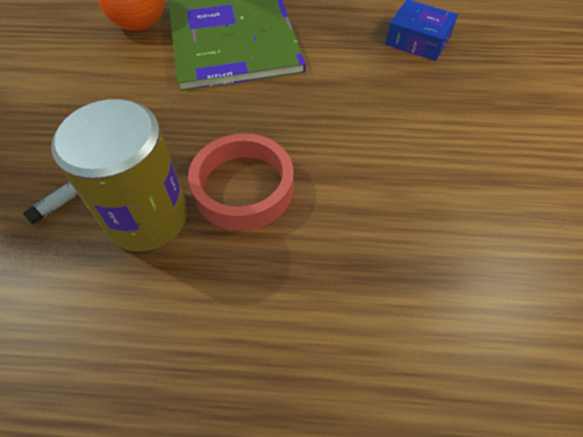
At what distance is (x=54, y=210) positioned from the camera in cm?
40.5

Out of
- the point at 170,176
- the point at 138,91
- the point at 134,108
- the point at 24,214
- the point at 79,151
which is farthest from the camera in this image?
the point at 138,91

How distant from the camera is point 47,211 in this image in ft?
1.298

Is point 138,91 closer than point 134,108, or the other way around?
point 134,108

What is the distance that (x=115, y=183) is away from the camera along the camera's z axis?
30.0 centimetres

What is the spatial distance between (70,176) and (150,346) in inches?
5.46

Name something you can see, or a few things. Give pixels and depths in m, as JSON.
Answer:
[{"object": "box", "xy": [421, 29], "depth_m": 0.501}]

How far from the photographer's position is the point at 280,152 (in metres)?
0.411

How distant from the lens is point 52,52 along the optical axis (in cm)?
53.0

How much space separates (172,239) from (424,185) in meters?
0.238

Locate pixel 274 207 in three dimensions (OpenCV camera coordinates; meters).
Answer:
(-0.015, -0.010, 0.382)

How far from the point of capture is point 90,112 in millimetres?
319

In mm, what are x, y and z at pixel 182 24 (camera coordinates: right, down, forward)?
(-134, -239, 540)

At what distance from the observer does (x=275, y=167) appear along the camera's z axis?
428 mm

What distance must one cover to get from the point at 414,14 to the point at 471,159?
202 mm

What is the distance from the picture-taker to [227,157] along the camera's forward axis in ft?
1.421

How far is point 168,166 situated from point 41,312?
0.157m
